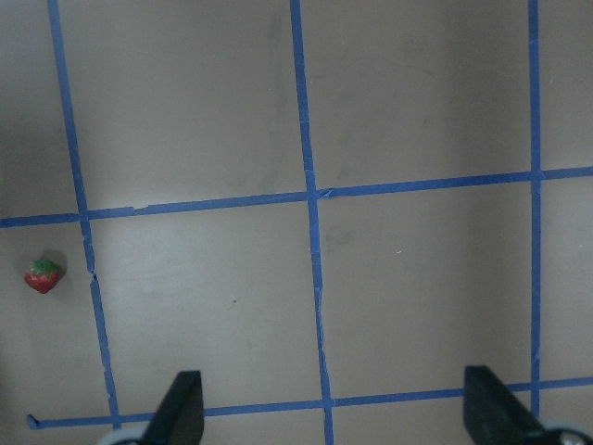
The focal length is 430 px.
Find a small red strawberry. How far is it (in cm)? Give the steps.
Position in the image: (42, 277)
Opposite edges: (35, 288), (50, 261)
Size in the image = sqrt((50 - 35)^2 + (288 - 261)^2) = 31 px
True size: about 3.1 cm
Depth = focal length * true size / size in the image = 430 * 3.1 / 31 = 43.0 cm
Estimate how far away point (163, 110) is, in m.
0.444
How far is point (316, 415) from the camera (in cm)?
49.0
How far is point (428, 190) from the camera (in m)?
0.455
